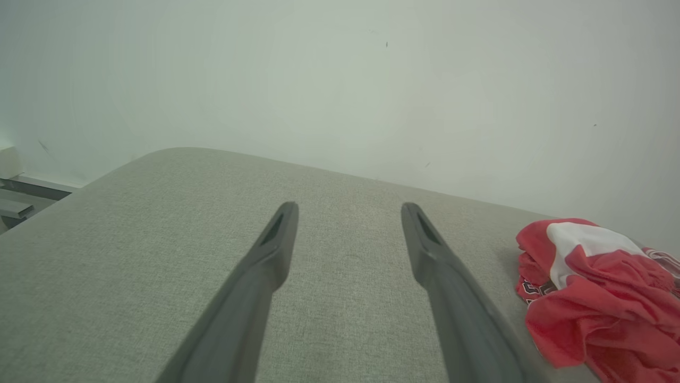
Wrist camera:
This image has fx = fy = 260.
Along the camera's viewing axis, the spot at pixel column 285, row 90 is 599 mm out.
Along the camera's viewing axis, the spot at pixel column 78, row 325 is 179 mm out.
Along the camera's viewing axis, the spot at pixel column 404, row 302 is 244 mm out.
